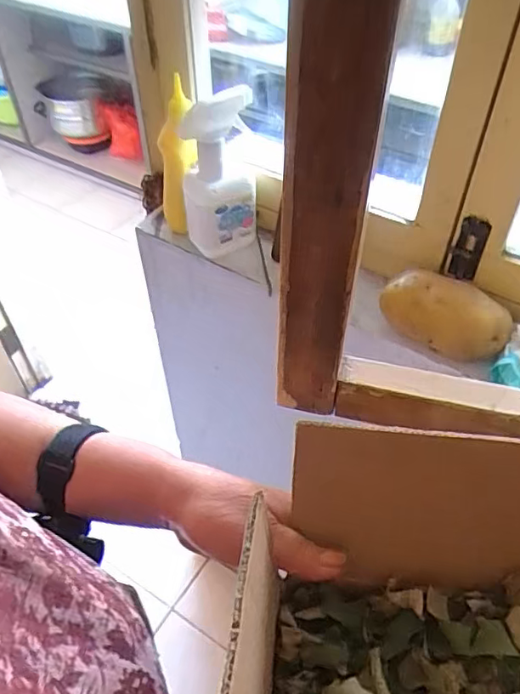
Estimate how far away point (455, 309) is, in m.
0.53
